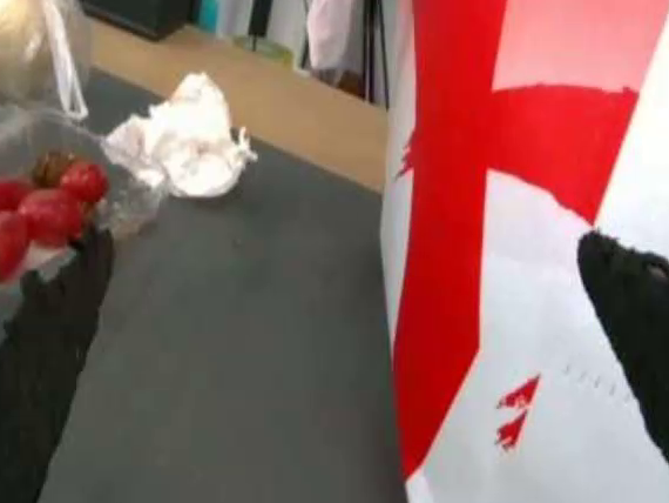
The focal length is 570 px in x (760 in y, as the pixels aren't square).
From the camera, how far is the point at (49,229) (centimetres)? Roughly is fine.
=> 30 cm.
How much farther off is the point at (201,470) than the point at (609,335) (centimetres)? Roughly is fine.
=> About 14 cm further away.
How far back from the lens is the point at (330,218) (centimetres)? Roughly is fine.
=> Estimated at 49 cm.
